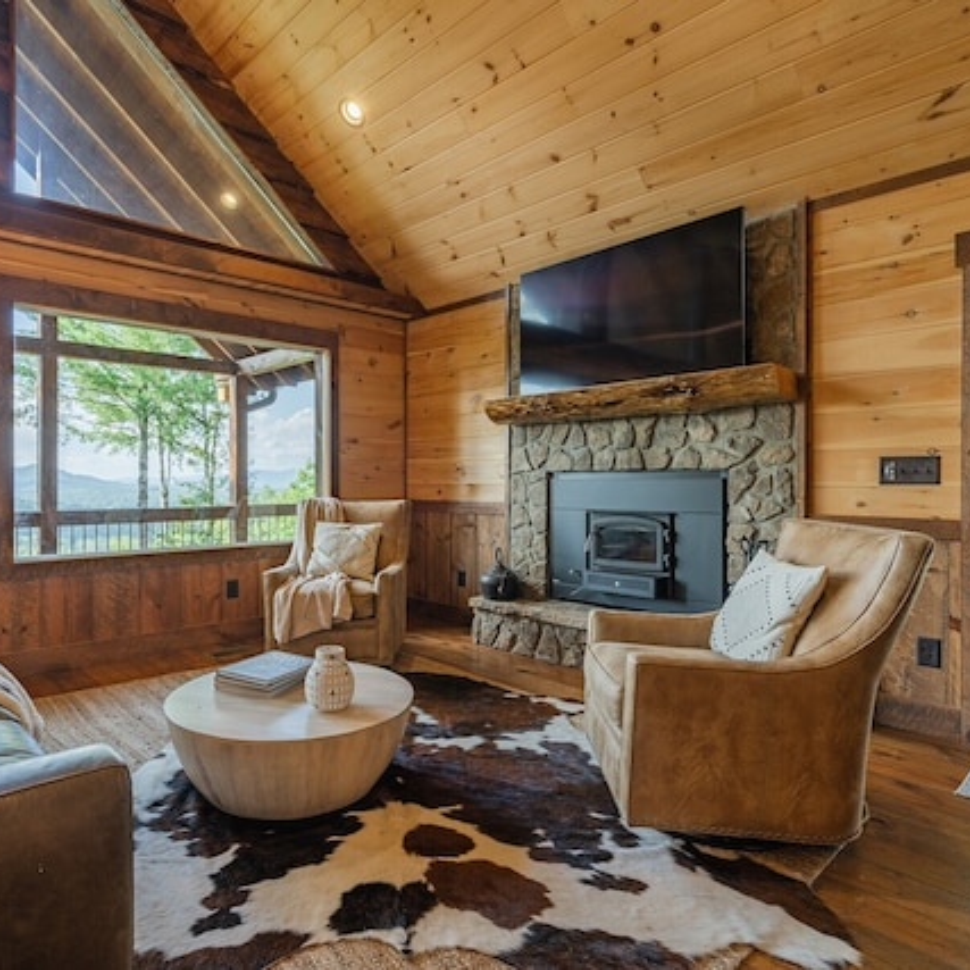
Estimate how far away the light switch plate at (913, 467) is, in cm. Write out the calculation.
Edges: (877, 469), (941, 469)
Actual size ≈ 27.6 cm
Size in pixels = 941 − 877 = 64 px
Focal length ≈ 670 px
Depth = focal length × actual size / size in pixels = 670 × 27.6 / 64 = 288.9 cm
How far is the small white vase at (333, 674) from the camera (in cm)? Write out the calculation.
Edges: (330, 644), (330, 713)
Actual size ≈ 21.7 cm
Size in pixels = 713 − 644 = 69 px
Depth = focal length × actual size / size in pixels = 670 × 21.7 / 69 = 210.7 cm
